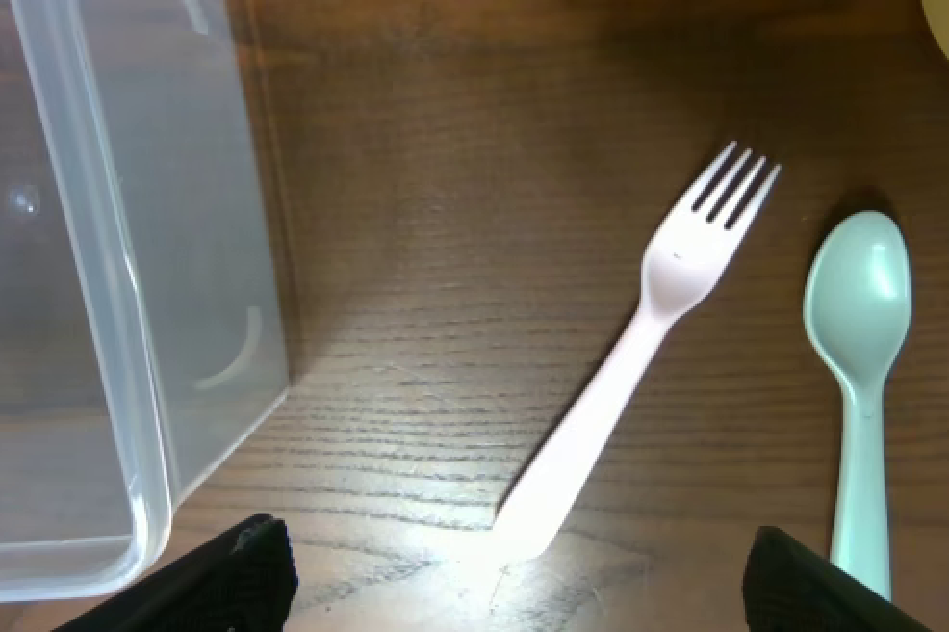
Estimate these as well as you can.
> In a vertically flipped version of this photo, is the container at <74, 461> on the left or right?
left
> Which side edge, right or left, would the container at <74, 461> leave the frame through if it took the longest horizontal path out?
right
